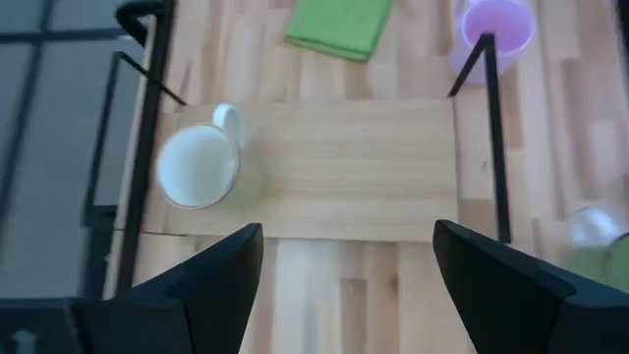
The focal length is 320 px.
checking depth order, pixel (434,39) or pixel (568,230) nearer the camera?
pixel (568,230)
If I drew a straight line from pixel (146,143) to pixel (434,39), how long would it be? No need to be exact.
about 51 cm
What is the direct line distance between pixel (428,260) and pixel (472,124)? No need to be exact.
about 21 cm
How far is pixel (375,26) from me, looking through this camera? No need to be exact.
about 52 cm
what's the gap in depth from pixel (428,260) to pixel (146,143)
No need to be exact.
about 9 cm
